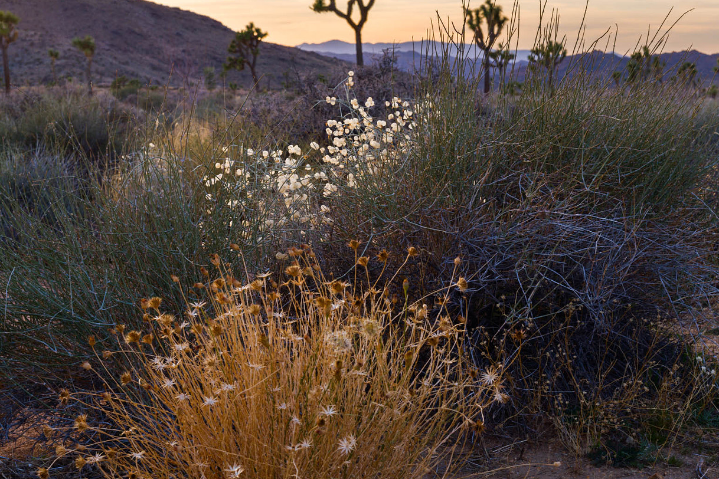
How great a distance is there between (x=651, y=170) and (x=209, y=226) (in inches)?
111

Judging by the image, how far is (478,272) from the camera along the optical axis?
374 cm

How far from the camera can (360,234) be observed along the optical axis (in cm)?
416

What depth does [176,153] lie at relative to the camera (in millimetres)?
4660

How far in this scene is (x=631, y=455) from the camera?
11.9 feet

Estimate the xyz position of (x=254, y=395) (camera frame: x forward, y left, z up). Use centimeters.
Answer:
(216, 34, -51)

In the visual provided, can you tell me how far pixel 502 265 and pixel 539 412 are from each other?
0.86 m

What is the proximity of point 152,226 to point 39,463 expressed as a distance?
1.37 metres

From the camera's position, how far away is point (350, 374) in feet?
6.96

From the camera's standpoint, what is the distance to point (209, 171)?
4.23 metres

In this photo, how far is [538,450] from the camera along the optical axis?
3.76 m

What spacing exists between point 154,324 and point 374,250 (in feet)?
4.49

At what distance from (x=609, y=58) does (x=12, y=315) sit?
4355 millimetres

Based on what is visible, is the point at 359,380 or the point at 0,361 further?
the point at 0,361

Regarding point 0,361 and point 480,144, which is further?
point 480,144

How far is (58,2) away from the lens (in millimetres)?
78164

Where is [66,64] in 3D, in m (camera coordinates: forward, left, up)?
(57.23, 24.63, 14.73)

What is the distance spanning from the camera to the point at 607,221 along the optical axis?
3.98 meters

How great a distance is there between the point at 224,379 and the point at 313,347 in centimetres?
39

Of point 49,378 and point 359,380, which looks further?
point 49,378

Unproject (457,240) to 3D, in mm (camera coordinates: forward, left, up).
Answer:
(3904, -571, -10)

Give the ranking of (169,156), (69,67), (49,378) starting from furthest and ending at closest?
(69,67), (169,156), (49,378)

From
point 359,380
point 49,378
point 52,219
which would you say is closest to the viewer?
point 359,380
